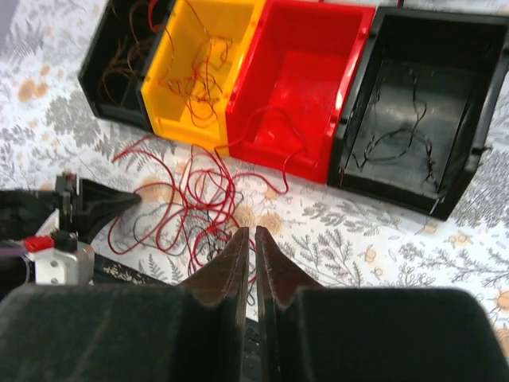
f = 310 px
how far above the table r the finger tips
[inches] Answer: 9.0in
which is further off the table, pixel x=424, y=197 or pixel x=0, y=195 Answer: Pixel x=0, y=195
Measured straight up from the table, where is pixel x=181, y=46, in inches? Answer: 2.1in
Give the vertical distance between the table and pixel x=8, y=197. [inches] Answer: 5.9in
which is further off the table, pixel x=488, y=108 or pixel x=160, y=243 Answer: Pixel x=488, y=108
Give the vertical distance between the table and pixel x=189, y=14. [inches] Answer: 2.4in
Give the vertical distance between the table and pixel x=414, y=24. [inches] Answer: 2.7in
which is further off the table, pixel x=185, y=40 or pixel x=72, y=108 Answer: Pixel x=185, y=40
